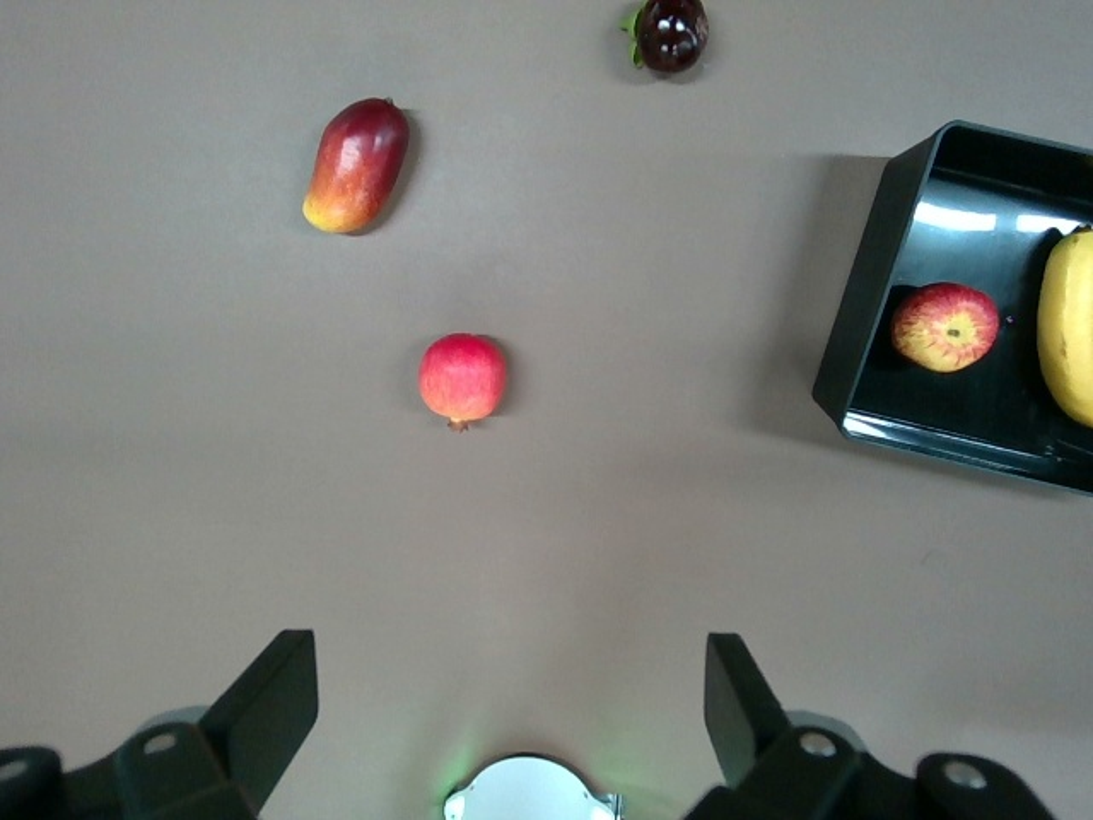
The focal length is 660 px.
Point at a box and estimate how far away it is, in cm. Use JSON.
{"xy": [871, 325], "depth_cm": 50.9}
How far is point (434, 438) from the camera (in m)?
0.650
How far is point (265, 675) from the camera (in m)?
0.127
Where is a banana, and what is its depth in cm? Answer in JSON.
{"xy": [1066, 325], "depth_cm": 55.3}
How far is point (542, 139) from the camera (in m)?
0.578
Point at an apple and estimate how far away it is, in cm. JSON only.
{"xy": [945, 328], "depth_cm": 53.2}
